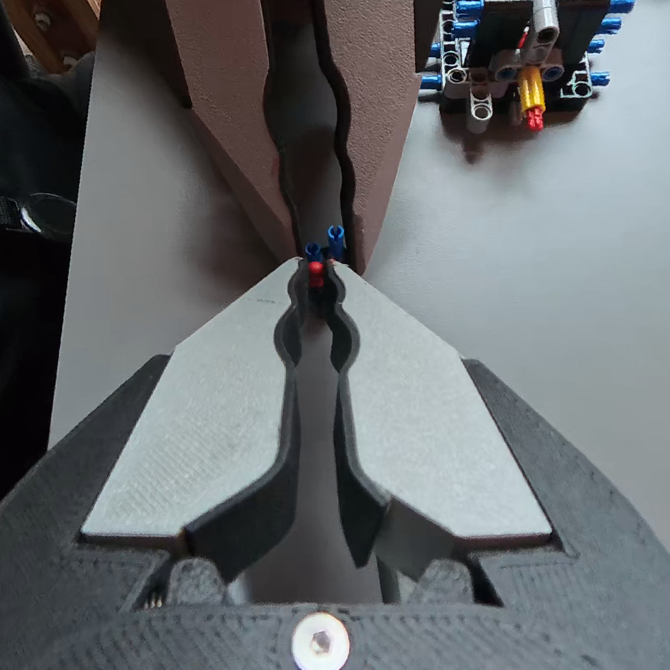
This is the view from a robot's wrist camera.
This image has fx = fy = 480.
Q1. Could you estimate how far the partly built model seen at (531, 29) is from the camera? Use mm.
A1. 158 mm

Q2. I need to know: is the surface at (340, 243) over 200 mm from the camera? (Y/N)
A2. N

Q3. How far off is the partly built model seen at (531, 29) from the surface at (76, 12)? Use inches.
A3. 44.8 in

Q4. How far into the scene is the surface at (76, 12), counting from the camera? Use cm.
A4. 94.2 cm

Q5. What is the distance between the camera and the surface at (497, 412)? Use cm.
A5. 8.6 cm

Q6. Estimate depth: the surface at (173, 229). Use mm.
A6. 179 mm

